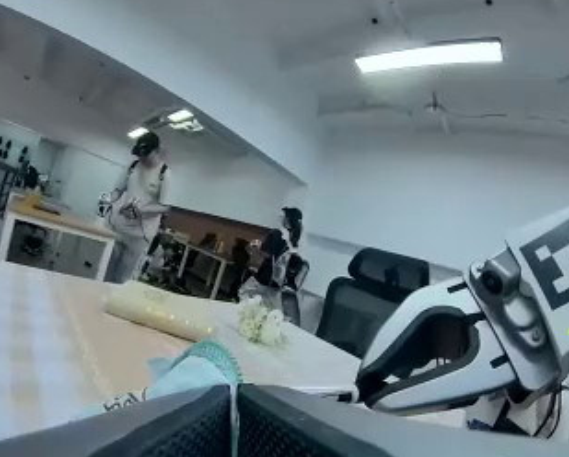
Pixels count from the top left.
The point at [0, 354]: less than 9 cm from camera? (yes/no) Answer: no
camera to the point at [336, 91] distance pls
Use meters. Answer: 3.813 m
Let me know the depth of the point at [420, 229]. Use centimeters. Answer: 328.1 cm
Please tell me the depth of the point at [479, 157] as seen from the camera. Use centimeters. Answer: 311.1 cm
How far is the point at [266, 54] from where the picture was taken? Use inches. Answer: 129.5 in
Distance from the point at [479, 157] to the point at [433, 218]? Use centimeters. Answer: 94.3 cm
